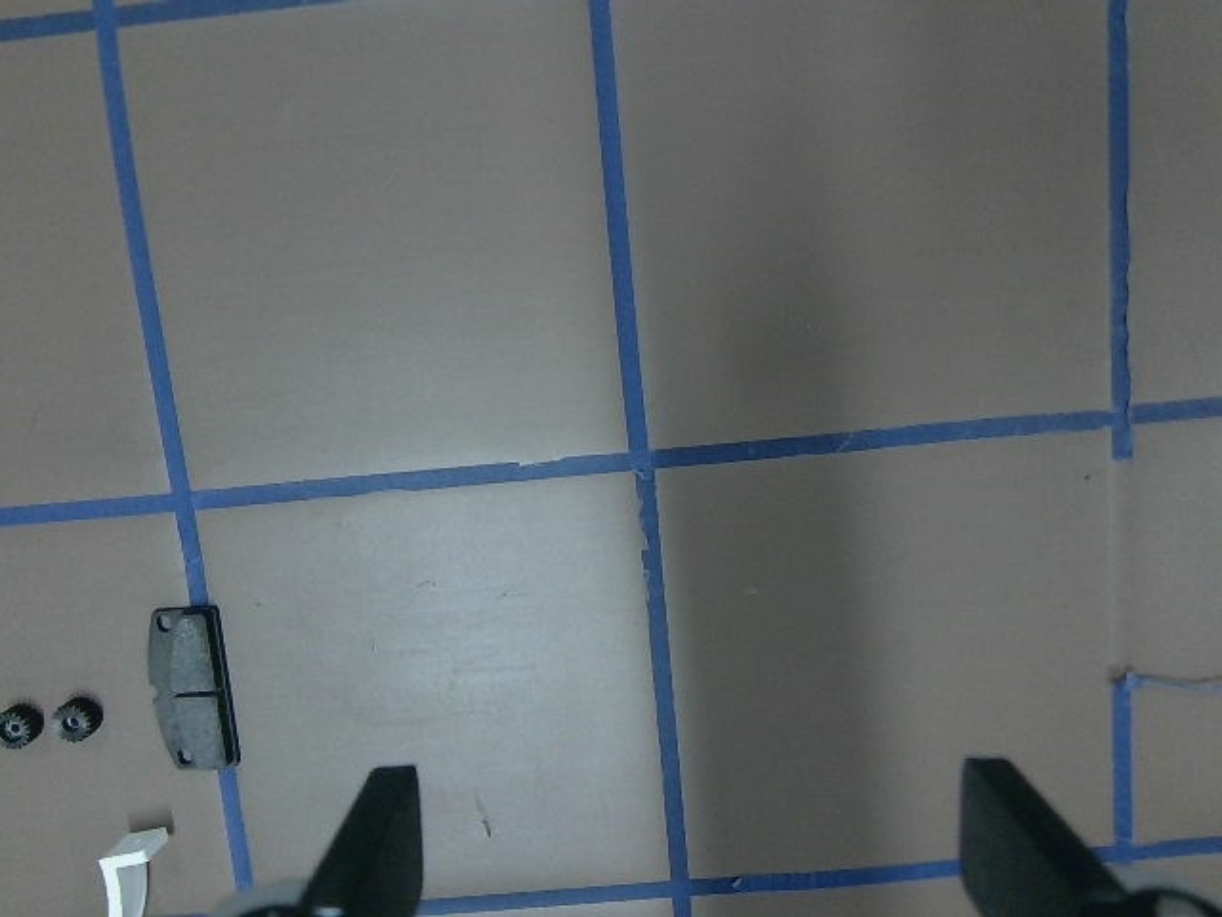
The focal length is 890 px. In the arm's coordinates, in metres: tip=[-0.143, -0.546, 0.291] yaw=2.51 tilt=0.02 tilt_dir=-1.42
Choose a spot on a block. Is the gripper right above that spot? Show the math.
Block: at (197, 684)
Where the gripper would land: (652, 515)
Error right in the picture ≈ -0.239 m
Error up in the picture ≈ -0.085 m
Picture right, in the arm's axes = (cos(yaw), sin(yaw)) = (cos(2.51), sin(2.51)) = (-0.807, 0.590)
Picture up, in the arm's axes = (-sin(yaw), cos(yaw)) = (-0.590, -0.807)
Move = error right * picture right + error up * picture up = -0.239 * (-0.807, 0.590) + (-0.085) * (-0.590, -0.807) = (0.243, -0.072) m
New position = tip + move = (-0.143, -0.546) + (0.243, -0.072) = (0.100, -0.618) m
Distance to move = sqrt(0.243^2 + (-0.072)^2) = 0.253 m
Lined up (within 0.02 m)? 0.253 >= 0.02, so no
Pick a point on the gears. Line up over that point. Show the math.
Gears: at (77, 719)
Where the gripper would land: (652, 515)
Error right in the picture ≈ -0.311 m
Error up in the picture ≈ -0.106 m
Picture right, in the arm's axes = (cos(yaw), sin(yaw)) = (cos(2.51), sin(2.51)) = (-0.807, 0.590)
Picture up, in the arm's axes = (-sin(yaw), cos(yaw)) = (-0.590, -0.807)
Move = error right * picture right + error up * picture up = -0.311 * (-0.807, 0.590) + (-0.106) * (-0.590, -0.807) = (0.314, -0.098) m
New position = tip + move = (-0.143, -0.546) + (0.314, -0.098) = (0.171, -0.644) m
Distance to move = sqrt(0.314^2 + (-0.098)^2) = 0.329 m
Lined up already (within 0.02 m)? 0.329 >= 0.02, so no
